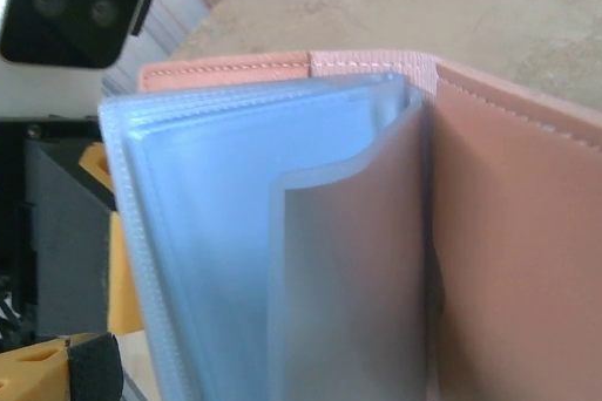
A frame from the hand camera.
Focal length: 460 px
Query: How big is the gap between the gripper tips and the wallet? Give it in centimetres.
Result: It's 3.1 cm.
